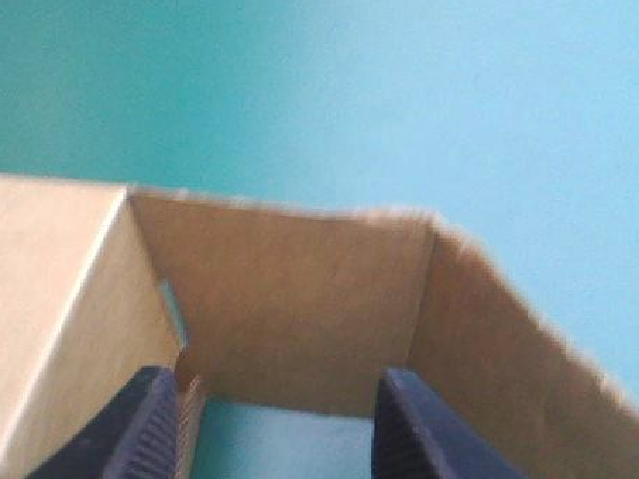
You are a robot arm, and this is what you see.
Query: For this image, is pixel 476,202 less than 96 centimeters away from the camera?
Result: Yes.
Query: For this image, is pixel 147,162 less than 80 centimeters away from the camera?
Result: Yes.
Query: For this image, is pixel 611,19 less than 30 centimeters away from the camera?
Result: No.
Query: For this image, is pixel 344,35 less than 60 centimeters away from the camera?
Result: Yes.
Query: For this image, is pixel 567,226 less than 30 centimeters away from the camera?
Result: No.
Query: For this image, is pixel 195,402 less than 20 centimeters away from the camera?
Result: No.
